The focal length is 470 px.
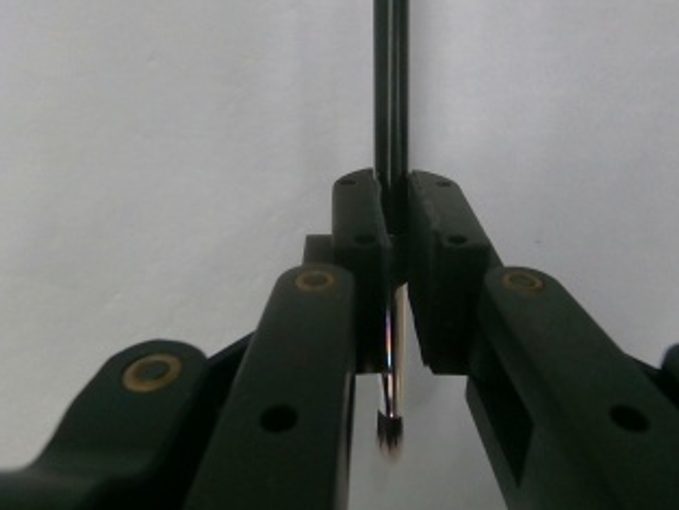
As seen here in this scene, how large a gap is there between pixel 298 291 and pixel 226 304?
0.195ft

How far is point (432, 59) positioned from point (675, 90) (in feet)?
0.208

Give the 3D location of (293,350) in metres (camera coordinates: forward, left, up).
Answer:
(0.065, 0.006, -0.013)

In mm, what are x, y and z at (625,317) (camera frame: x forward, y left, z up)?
(121, -76, -17)

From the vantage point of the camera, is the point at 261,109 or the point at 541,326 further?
the point at 261,109

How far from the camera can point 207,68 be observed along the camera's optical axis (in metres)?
0.127

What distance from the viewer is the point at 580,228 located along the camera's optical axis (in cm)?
12.1

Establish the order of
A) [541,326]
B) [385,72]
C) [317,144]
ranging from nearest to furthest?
[541,326] → [385,72] → [317,144]

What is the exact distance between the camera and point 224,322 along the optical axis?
0.131m

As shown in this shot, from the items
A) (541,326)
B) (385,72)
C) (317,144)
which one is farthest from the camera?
(317,144)

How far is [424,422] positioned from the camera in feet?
0.418

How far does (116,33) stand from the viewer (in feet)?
0.424

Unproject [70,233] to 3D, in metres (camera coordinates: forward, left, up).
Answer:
(0.134, 0.074, 0.006)

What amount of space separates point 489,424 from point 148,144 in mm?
110

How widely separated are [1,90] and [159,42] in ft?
0.151

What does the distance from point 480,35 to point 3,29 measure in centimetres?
12.8

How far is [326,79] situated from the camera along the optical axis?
0.409ft

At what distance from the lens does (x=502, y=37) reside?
12.0cm

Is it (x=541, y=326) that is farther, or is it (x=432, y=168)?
(x=432, y=168)

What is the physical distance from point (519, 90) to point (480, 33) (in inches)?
0.70

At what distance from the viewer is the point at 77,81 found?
13.1 cm

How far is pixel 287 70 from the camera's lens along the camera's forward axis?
12.5 cm
